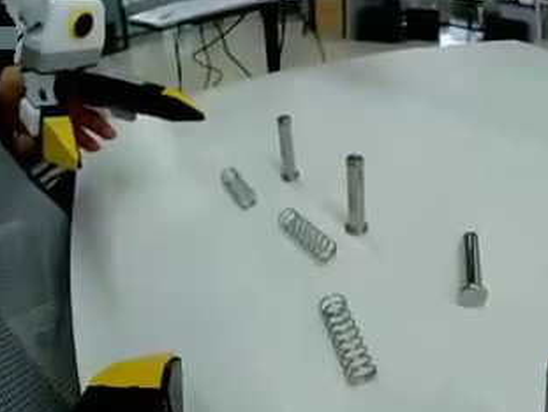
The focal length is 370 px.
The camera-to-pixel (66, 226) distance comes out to 34 cm.
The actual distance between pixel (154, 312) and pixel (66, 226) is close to 18 cm.
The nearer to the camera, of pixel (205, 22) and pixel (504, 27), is pixel (205, 22).
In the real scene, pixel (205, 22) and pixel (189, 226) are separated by 45 cm, point to point.
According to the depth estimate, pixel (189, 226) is 30 cm from the camera.
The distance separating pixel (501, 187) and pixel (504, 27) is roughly 397 cm.
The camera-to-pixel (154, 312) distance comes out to 23 cm.
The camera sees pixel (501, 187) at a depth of 29 cm.
